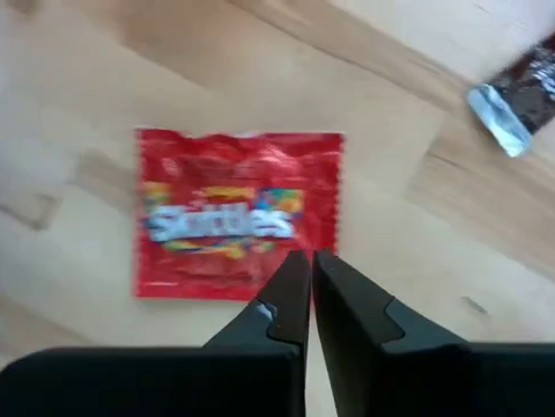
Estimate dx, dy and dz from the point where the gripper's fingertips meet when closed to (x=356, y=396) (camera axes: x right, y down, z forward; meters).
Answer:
(0.003, 0.017, -0.039)

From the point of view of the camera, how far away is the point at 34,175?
164 mm

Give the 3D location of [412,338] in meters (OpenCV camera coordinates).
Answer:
(0.022, 0.021, 0.060)

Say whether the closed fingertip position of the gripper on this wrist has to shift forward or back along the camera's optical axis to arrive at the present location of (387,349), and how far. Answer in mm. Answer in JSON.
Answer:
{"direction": "back", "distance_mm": 52}

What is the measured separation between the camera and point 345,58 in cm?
15.8

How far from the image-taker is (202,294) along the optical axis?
0.16m

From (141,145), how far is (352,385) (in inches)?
5.04

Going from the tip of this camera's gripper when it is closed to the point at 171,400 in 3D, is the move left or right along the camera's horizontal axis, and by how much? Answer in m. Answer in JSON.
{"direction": "left", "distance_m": 0.022}

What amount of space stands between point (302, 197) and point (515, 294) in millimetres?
103

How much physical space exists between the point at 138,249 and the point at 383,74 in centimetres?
12.9

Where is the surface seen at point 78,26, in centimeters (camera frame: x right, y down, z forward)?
(-8.5, -7.8, 15.9)

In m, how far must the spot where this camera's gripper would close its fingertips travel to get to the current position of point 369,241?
0.06

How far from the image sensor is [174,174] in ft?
0.52

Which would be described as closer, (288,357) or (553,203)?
(288,357)

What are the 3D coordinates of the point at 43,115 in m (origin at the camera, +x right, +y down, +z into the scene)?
(-0.101, -0.040, 0.162)

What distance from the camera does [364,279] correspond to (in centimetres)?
8.5

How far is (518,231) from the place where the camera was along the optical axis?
161mm

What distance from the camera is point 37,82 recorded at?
0.530 ft

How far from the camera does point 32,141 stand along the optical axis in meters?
0.16

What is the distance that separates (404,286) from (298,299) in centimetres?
10.5

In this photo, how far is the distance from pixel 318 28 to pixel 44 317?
0.17 meters

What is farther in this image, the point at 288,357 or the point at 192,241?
the point at 192,241

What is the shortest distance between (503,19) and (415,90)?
0.05m

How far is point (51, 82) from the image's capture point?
0.16 meters

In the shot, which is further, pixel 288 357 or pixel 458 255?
pixel 458 255
